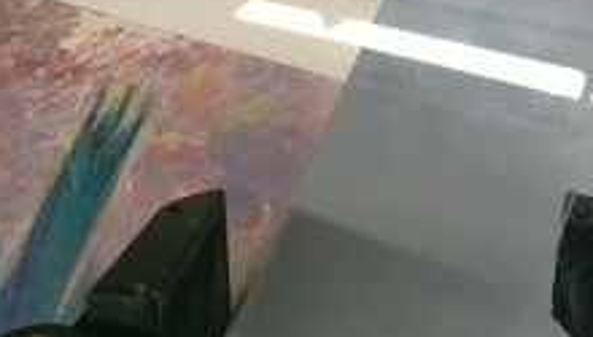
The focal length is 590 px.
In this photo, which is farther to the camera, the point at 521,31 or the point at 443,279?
the point at 521,31

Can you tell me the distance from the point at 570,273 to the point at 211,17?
0.323 ft

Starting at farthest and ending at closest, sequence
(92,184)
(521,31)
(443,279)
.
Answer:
(521,31), (443,279), (92,184)

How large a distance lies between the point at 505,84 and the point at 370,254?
74 millimetres

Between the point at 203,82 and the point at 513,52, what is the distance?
0.388 ft

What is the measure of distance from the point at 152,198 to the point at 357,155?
0.314ft

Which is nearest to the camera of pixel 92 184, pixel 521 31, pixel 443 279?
pixel 92 184

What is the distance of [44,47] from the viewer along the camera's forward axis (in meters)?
0.158

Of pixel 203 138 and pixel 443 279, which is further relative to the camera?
pixel 443 279

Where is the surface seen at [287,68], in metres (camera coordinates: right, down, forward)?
(-0.002, -0.021, 0.127)

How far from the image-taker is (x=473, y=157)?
7.51 inches

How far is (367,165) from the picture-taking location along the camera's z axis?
20.2 cm

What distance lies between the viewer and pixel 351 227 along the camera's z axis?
0.642 ft

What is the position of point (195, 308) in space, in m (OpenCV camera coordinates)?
(-0.014, 0.019, 0.080)

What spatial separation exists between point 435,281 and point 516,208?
3.4cm

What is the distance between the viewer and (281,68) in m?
0.127

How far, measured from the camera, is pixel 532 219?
0.577 feet

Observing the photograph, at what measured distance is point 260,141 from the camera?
4.73 inches

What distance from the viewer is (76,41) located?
6.08 inches

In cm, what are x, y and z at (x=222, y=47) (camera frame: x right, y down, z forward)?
(-1.7, -2.8, 13.8)

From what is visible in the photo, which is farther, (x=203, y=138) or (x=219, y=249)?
(x=203, y=138)

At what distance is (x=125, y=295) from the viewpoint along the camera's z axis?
6.8 centimetres

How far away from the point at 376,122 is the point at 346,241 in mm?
44
